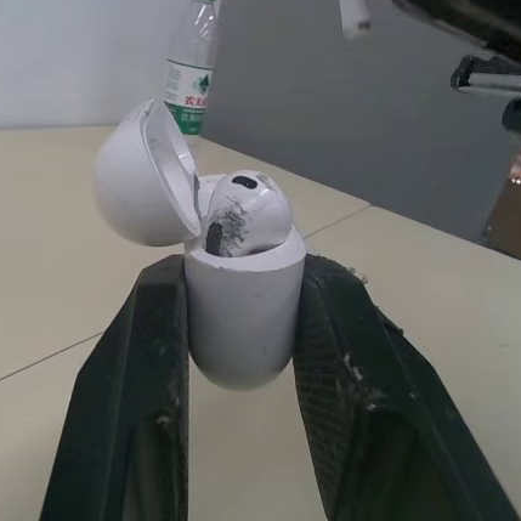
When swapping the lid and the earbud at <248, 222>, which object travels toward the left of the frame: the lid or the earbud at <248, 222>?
the earbud
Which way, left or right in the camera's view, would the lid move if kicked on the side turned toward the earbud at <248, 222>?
left
